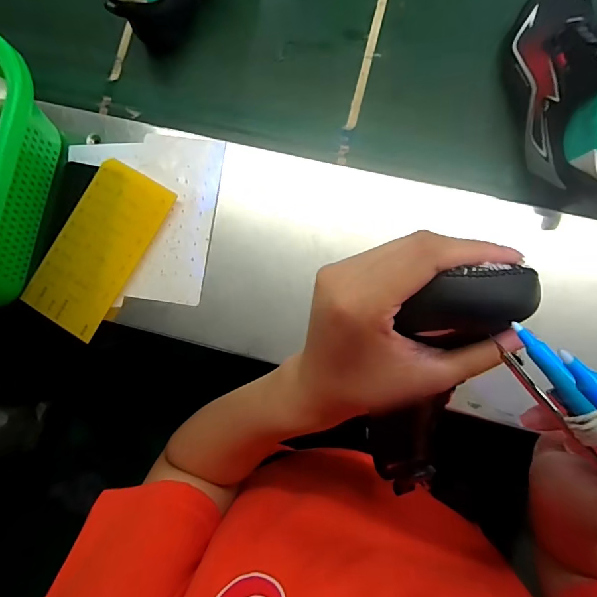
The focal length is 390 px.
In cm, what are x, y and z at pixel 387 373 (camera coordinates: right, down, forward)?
(4.3, 3.6, 18.8)

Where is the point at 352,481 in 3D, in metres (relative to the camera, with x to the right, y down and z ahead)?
(0.051, 0.171, 0.363)

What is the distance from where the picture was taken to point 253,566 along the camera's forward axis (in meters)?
0.259

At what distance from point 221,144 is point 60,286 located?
0.807 feet

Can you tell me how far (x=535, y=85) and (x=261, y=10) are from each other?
0.339 meters

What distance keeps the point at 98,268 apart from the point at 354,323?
36.9 cm

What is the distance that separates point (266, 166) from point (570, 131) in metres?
0.316

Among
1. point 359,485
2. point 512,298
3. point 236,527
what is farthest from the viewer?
point 359,485

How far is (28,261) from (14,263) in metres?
0.023

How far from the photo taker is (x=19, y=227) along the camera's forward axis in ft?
1.359

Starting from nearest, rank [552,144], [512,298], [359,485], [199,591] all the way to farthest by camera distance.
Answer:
[512,298] < [199,591] < [359,485] < [552,144]

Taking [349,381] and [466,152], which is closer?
[349,381]

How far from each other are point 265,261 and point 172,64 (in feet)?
0.966

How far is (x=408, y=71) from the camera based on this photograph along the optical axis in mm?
467

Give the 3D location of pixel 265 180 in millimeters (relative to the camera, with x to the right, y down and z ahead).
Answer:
(-39, -136, 448)

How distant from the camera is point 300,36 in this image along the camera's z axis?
485 mm

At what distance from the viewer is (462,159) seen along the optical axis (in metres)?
0.462

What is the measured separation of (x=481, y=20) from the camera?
453 mm

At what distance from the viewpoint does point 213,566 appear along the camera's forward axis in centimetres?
25.7

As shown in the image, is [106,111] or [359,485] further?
[106,111]

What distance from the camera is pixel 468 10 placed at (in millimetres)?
459

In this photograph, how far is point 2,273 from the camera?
407 millimetres

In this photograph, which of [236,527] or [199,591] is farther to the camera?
[236,527]
